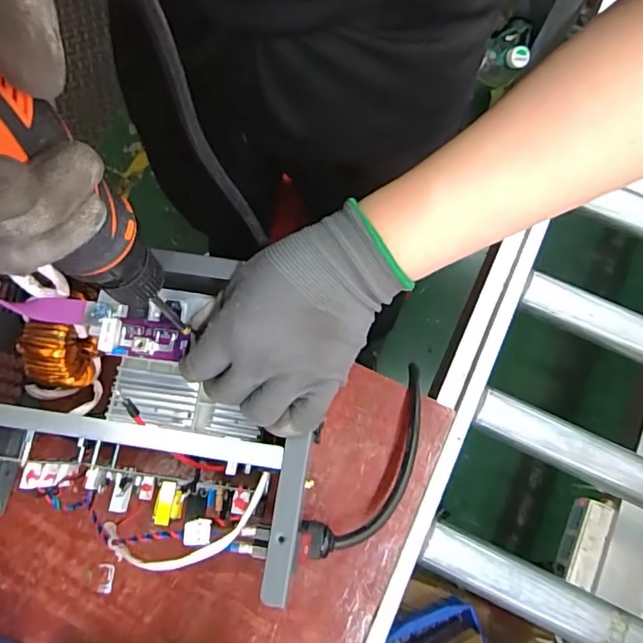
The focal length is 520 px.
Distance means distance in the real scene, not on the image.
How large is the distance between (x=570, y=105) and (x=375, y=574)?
38.4 centimetres

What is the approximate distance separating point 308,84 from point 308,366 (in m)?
0.23

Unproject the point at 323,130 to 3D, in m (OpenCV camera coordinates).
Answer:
(0.002, -0.157, 0.427)

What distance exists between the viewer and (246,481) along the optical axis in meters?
0.40

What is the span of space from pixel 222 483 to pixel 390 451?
5.91 inches

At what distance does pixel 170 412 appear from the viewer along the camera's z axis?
1.400 ft

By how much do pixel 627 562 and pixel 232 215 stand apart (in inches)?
26.30

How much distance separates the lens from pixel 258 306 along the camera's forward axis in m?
0.29

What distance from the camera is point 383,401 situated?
47.7 centimetres

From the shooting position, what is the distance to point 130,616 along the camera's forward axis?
426 millimetres

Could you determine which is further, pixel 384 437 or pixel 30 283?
pixel 384 437

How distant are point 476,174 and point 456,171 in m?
0.01

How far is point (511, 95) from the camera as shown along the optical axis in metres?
0.27

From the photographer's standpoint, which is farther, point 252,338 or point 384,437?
point 384,437

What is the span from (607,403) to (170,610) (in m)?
1.24

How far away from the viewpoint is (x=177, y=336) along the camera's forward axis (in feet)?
1.18

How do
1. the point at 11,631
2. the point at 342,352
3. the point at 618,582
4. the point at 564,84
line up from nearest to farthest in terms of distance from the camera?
1. the point at 564,84
2. the point at 342,352
3. the point at 11,631
4. the point at 618,582

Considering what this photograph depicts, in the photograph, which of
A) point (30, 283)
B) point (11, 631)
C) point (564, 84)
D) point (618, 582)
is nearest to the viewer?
point (564, 84)

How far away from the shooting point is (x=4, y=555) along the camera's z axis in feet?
1.45

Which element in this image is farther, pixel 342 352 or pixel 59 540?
pixel 59 540

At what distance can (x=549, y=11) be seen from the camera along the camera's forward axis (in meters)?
0.83

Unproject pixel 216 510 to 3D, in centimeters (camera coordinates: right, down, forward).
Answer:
(-8.0, 14.4, 39.9)

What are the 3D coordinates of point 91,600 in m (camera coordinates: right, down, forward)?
(-0.190, 0.230, 0.430)
